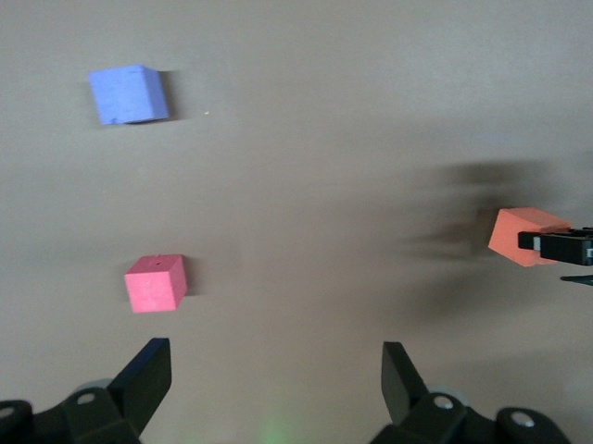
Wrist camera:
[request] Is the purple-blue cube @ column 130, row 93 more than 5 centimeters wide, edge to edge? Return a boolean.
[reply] true
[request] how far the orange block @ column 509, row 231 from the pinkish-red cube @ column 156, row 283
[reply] 48 centimeters
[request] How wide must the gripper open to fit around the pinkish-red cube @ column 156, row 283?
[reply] 8 centimeters
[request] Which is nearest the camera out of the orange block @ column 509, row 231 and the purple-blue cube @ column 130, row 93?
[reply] the purple-blue cube
